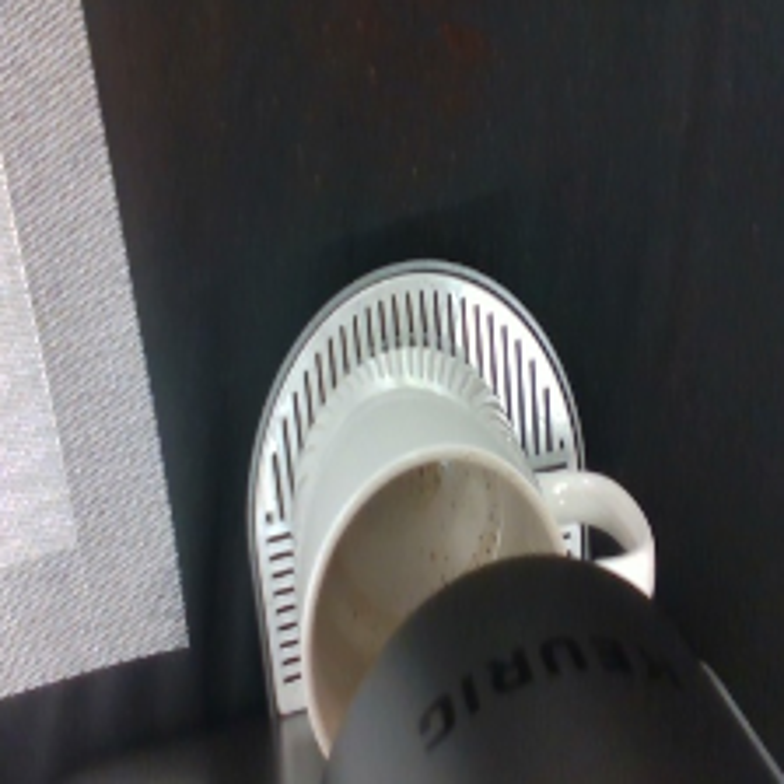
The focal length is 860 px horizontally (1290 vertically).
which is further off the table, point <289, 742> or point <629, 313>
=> point <289, 742>
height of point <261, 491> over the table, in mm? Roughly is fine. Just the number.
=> 22
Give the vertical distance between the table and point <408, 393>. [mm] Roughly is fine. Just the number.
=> 52
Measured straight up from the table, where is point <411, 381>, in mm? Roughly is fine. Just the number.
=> 43
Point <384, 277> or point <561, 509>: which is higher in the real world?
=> point <561, 509>
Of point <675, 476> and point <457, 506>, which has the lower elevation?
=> point <675, 476>
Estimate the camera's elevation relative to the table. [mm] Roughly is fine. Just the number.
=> 377
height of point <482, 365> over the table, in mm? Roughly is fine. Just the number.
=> 23
